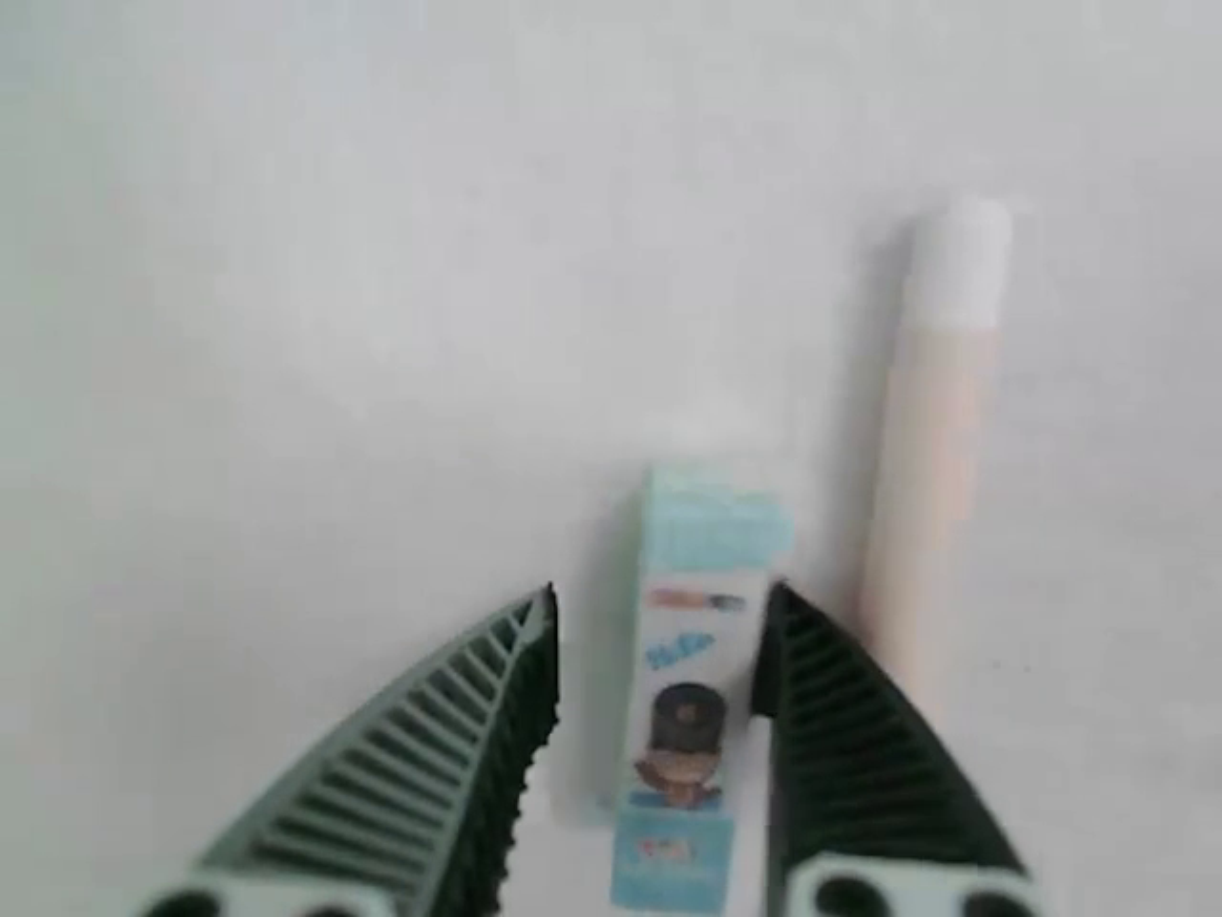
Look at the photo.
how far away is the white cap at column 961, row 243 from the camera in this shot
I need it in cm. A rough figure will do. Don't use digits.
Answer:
twelve centimetres
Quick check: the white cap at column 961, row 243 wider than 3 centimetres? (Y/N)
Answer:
N
